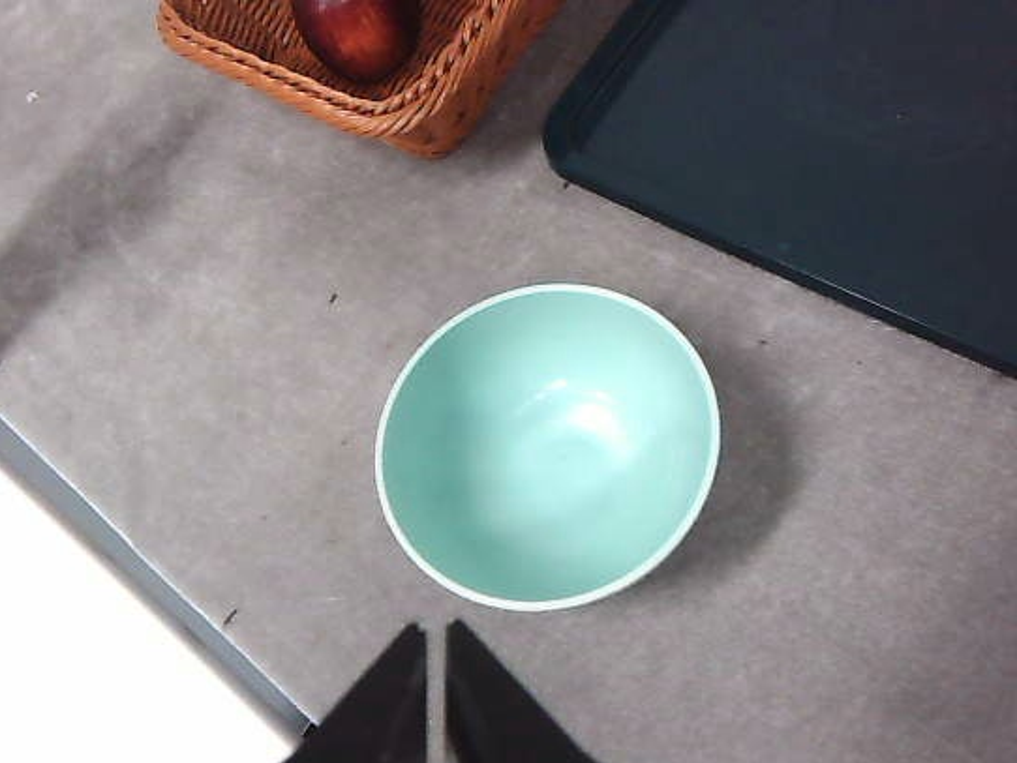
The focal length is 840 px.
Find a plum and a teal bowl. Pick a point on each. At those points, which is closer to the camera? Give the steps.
Plum: pixel (359, 29), depth ≈ 40.2 cm
Teal bowl: pixel (548, 443), depth ≈ 34.4 cm
Depths: 34.4 < 40.2
Closer to the camera: teal bowl
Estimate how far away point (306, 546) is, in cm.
37.0
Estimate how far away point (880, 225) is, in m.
0.327
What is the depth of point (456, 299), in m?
0.389
